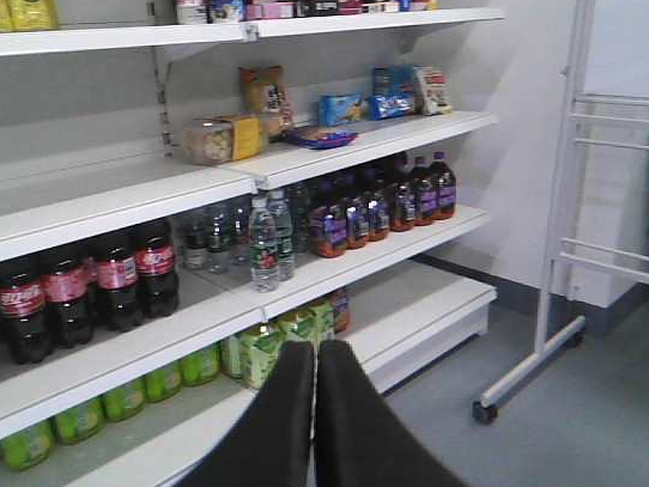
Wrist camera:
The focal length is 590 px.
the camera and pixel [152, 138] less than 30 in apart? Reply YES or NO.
NO
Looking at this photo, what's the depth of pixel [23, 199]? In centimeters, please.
110.2 cm
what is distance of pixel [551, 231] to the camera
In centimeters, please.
153.1 cm
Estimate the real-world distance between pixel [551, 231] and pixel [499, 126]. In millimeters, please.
527 mm
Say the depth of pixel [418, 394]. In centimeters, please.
165.6 cm
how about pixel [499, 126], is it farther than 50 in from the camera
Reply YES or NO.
YES
